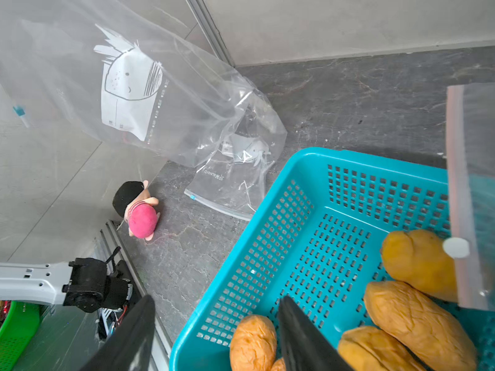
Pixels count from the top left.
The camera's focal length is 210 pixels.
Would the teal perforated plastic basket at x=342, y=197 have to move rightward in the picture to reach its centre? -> No
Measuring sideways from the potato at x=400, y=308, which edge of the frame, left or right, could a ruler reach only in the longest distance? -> Left
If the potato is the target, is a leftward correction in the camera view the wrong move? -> Yes
